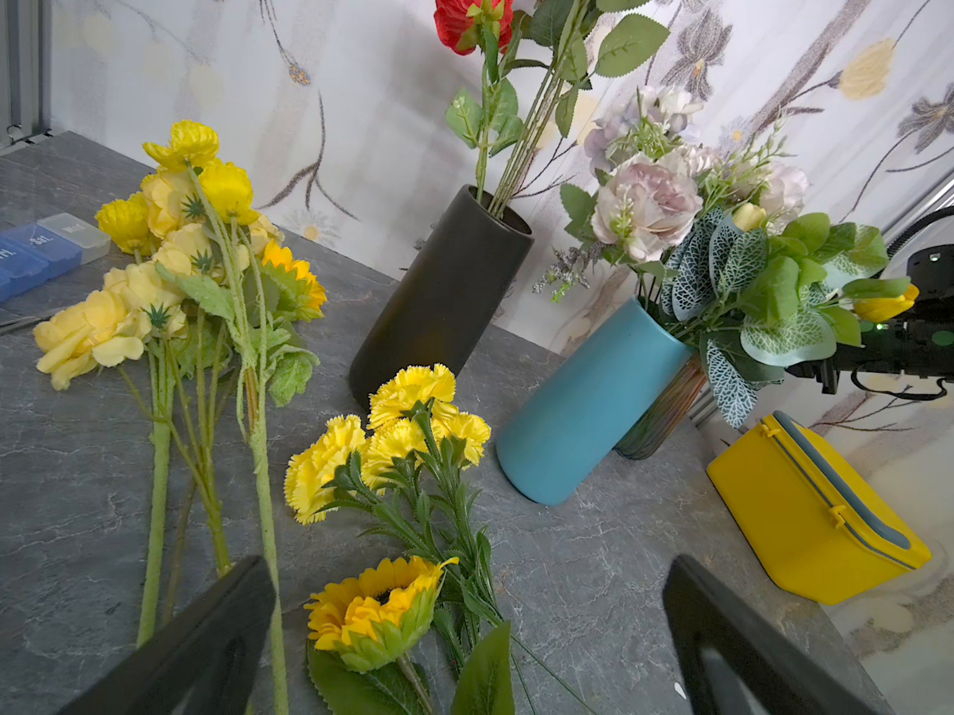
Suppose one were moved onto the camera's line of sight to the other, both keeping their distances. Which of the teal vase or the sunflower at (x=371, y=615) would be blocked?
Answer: The teal vase
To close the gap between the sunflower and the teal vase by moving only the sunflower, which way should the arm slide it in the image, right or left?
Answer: Right
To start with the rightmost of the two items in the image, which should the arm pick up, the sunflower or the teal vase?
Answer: The teal vase
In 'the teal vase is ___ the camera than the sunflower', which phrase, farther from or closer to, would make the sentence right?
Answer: Farther from
